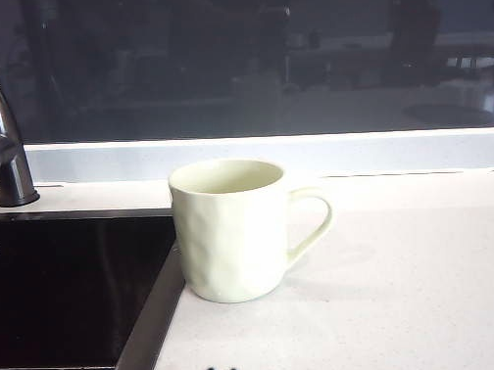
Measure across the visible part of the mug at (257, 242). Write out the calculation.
Physical size ≈ 11.2 cm
Endpoints: (243, 160), (266, 293)
Size in pixels = √((266 - 243)² + (293 - 160)²) = 135 px
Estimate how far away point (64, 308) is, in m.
0.533
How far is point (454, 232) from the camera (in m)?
0.437
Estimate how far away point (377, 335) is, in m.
0.300
